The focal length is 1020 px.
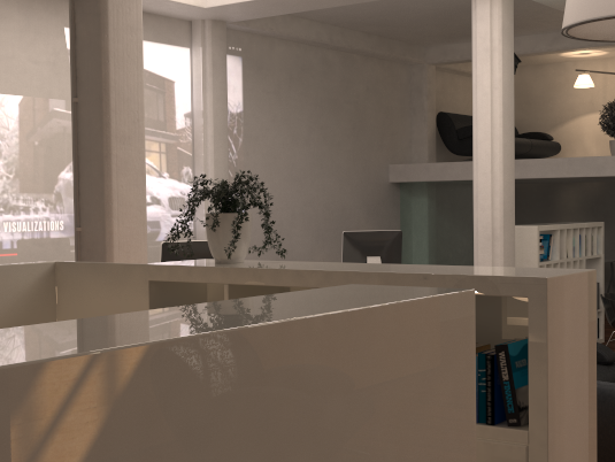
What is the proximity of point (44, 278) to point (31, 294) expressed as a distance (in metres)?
0.12

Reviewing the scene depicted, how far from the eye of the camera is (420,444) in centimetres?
331

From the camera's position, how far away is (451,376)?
11.4 feet

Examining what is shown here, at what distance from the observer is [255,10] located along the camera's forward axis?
1466 centimetres

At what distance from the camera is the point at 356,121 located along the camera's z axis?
19.0 m

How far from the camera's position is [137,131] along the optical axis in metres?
7.63

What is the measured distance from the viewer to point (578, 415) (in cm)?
439

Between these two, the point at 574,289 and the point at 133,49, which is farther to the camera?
the point at 133,49

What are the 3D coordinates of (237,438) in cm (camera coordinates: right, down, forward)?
(-18, 53, 259)

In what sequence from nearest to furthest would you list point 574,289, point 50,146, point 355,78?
point 574,289 < point 50,146 < point 355,78

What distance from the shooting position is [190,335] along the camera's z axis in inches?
96.7

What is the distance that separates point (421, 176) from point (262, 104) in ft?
13.3

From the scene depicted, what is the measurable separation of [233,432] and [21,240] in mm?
10994

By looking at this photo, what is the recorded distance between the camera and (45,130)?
13.3m

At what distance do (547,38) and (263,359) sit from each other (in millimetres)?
17191

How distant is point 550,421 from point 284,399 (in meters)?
1.79

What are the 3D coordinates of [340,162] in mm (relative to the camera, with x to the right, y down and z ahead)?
(613, -1246, 18604)

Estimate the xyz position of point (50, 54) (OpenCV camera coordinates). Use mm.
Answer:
(-3329, -2283, 13373)

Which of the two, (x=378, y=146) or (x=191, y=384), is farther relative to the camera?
(x=378, y=146)

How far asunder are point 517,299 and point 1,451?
3.10 metres

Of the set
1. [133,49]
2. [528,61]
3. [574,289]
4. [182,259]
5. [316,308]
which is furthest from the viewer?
[528,61]

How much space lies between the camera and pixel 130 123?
7579mm
